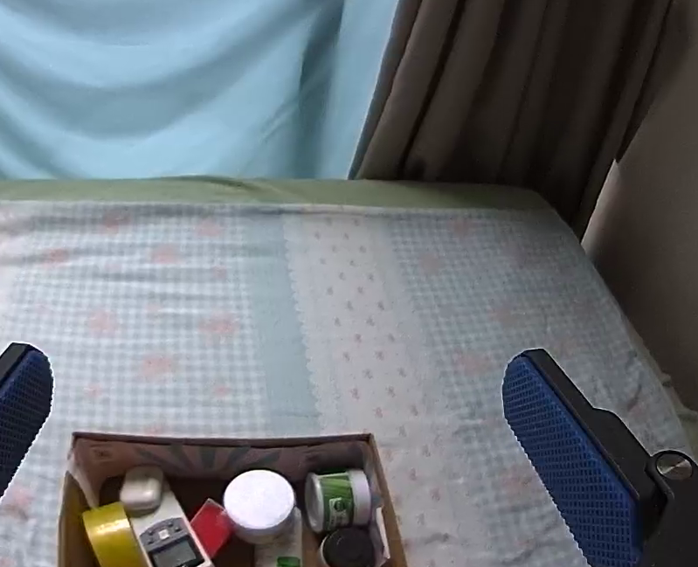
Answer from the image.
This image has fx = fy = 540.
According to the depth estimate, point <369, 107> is 1.055 metres from the camera.
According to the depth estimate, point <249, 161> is 1.221 metres from the camera.
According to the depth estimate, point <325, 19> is 0.998 metres from the camera.
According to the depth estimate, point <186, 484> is 0.578 metres from the camera.
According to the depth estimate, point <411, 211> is 1.036 metres from the camera.
